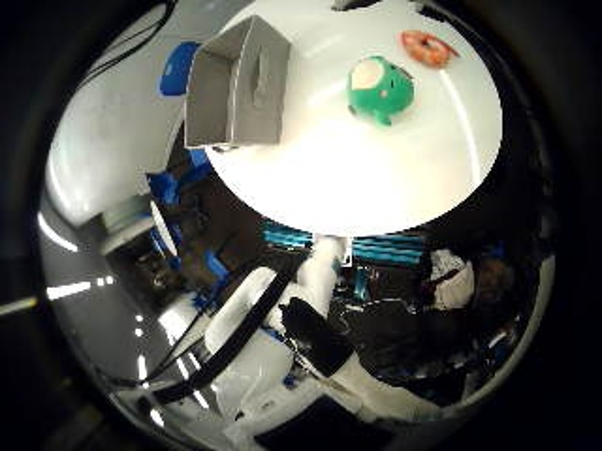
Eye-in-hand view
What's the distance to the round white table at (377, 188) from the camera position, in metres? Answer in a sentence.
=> The camera is separated from the round white table at (377, 188) by 0.294 m.
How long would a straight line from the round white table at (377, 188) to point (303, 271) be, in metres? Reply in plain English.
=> Straight-line distance, the round white table at (377, 188) to point (303, 271): 0.252 m.
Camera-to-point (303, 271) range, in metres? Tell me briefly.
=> The range from the camera to point (303, 271) is 0.304 m.
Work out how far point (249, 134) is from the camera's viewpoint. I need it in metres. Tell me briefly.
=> The camera depth at point (249, 134) is 0.255 m.
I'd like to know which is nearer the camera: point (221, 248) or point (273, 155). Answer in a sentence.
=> Comparing point (221, 248) and point (273, 155), the smaller distance from the camera belongs to point (273, 155).
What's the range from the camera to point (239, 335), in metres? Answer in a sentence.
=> From the viewpoint of this photo, point (239, 335) is 0.164 m away.
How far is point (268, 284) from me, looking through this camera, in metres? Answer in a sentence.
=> The distance between the camera and point (268, 284) comes out to 0.246 m.
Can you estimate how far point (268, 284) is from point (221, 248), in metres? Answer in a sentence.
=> In the real scene, point (221, 248) and point (268, 284) are separated by 1.865 m, point to point.
